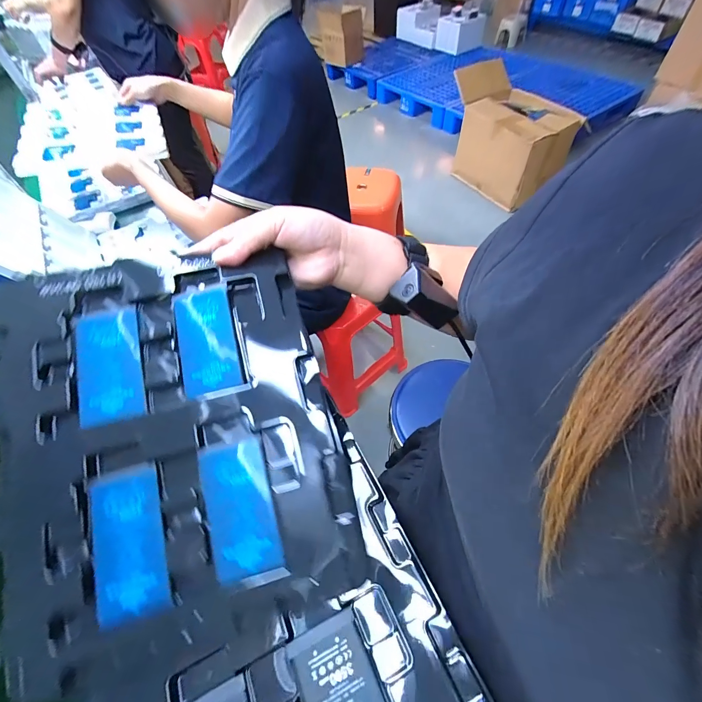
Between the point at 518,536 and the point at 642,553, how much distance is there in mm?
52

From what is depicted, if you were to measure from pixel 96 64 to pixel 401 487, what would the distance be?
2.04 metres

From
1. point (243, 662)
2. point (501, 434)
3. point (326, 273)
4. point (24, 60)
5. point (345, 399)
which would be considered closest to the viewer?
point (501, 434)

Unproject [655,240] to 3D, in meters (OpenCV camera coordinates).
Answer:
(0.128, -0.046, 0.139)

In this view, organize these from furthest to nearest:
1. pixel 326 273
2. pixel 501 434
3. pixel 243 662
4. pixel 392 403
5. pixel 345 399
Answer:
pixel 345 399, pixel 392 403, pixel 326 273, pixel 243 662, pixel 501 434

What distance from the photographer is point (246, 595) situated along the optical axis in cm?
20.7

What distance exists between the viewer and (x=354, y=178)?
1378 millimetres

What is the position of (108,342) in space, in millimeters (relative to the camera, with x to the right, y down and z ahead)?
(-183, -7, 250)

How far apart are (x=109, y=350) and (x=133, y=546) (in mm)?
138

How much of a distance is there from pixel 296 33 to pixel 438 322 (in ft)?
1.82

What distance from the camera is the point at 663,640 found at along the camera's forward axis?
12.0 cm

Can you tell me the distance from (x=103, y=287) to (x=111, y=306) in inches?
0.62

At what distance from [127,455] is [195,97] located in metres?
0.96

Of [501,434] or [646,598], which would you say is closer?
[646,598]

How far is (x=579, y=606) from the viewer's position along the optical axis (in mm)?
142

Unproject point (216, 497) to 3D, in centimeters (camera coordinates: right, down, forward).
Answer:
(-9.1, 10.0, 22.6)

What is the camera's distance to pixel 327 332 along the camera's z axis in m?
1.02

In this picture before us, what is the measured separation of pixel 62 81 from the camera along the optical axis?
1.37m

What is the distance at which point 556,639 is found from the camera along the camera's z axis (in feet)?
0.50

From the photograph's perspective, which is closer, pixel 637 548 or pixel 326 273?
pixel 637 548

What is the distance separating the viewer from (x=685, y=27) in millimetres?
1312

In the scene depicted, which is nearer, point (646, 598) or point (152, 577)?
point (646, 598)

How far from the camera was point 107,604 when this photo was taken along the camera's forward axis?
20.4cm
